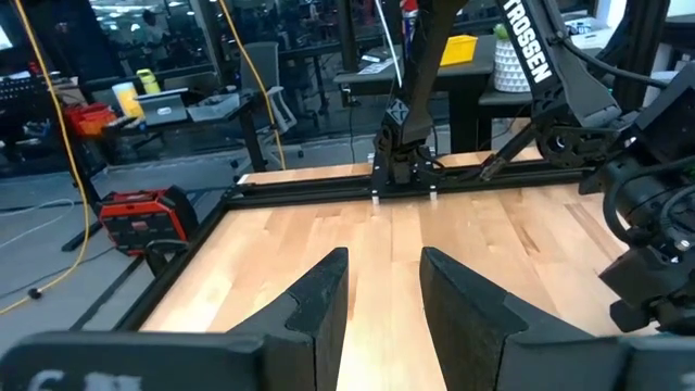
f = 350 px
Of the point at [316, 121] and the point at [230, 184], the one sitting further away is the point at [316, 121].
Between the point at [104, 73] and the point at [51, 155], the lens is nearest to the point at [51, 155].
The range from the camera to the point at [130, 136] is 1.9 meters.
